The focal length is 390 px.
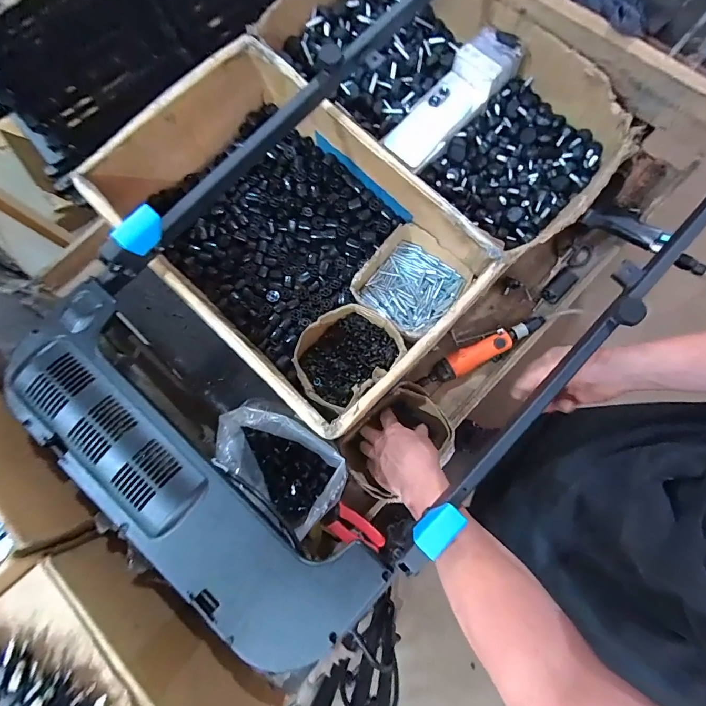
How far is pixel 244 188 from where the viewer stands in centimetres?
70.6

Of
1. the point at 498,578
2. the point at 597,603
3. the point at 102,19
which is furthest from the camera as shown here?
the point at 102,19

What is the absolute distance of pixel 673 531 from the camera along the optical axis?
360mm

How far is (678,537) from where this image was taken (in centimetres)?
35.0

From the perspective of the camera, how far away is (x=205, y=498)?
42.0 centimetres

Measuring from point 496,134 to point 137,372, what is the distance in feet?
2.559

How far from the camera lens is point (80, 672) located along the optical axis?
39.2 cm

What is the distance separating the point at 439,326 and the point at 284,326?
28.2cm

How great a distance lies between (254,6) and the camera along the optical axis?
63.27 inches

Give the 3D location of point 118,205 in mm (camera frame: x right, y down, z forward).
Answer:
(-380, -238, 630)

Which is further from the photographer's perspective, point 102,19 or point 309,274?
point 102,19

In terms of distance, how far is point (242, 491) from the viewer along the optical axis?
1.435ft

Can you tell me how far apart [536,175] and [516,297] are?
0.692ft

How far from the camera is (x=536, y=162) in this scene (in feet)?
2.269

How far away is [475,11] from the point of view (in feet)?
2.176

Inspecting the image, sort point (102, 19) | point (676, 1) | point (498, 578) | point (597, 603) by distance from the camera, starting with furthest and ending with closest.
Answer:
1. point (102, 19)
2. point (676, 1)
3. point (597, 603)
4. point (498, 578)

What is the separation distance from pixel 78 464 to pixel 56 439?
0.044 meters

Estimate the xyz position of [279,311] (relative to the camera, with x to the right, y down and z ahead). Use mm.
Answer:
(-128, -73, 680)

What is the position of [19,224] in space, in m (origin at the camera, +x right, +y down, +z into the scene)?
(-0.833, -0.322, 0.971)

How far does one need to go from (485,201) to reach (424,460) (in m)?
0.451

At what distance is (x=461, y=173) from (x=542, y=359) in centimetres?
34.2

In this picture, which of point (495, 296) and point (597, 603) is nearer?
point (597, 603)

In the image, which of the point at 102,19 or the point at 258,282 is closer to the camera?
the point at 258,282
